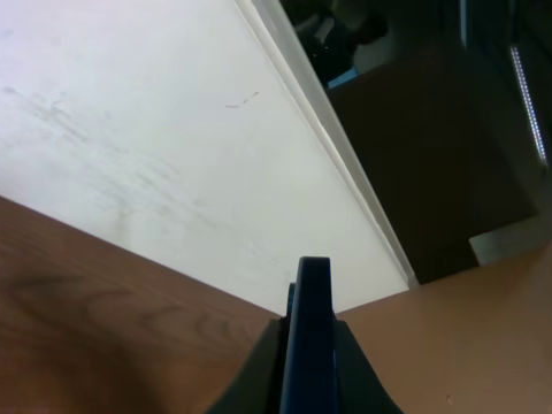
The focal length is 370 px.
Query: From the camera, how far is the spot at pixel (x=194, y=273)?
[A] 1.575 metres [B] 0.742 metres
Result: B
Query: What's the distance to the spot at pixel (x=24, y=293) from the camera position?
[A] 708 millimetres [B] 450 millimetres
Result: B
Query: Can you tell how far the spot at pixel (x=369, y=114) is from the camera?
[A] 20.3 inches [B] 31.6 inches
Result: A
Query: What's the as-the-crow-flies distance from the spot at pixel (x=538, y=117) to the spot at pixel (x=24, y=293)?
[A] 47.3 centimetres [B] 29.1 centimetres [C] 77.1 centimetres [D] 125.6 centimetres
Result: C
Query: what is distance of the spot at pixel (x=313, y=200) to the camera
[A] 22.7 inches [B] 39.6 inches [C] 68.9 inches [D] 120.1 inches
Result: A
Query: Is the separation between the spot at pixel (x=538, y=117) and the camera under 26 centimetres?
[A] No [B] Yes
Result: A
